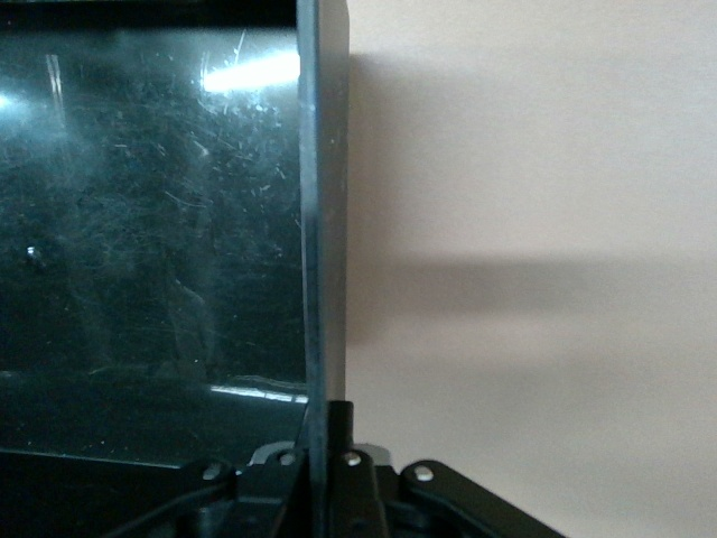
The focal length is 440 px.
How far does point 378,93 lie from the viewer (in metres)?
0.223

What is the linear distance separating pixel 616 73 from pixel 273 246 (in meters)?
0.187

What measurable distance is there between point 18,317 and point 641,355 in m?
0.333

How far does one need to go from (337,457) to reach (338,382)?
1.74 inches

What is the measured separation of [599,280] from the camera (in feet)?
0.758

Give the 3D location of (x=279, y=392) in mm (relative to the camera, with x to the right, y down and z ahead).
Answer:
(-41, 61, 218)

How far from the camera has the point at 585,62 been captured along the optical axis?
212 mm

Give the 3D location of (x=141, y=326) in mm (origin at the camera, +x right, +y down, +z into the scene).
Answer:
(-111, 28, 217)

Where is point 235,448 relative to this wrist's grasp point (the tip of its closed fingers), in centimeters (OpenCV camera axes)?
(-5.5, 3.3, 6.1)

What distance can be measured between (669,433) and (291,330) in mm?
221

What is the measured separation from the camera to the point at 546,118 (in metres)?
0.218

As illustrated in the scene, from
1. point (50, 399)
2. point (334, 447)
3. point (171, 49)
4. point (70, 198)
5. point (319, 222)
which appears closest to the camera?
point (319, 222)

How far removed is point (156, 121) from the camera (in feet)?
0.628

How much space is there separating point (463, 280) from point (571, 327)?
65mm

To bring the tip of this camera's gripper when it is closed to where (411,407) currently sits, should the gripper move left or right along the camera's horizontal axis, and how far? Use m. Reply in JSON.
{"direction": "right", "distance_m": 0.040}

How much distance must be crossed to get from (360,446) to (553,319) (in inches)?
5.85

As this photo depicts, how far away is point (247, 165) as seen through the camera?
19.3 cm

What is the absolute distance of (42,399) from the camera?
231 millimetres

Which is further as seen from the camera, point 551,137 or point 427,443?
point 427,443

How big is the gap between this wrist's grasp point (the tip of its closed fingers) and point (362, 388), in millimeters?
92

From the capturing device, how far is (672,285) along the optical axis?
0.228 metres

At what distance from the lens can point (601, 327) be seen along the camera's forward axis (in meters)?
0.236

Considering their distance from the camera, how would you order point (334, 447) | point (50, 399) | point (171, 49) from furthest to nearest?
1. point (50, 399)
2. point (171, 49)
3. point (334, 447)

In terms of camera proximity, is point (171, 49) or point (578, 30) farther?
point (578, 30)

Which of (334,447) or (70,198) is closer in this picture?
(334,447)

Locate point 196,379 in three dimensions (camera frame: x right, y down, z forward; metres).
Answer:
(-0.084, 0.055, 0.220)

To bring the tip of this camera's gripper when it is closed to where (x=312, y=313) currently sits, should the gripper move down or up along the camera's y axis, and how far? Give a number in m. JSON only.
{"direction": "up", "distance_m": 0.050}
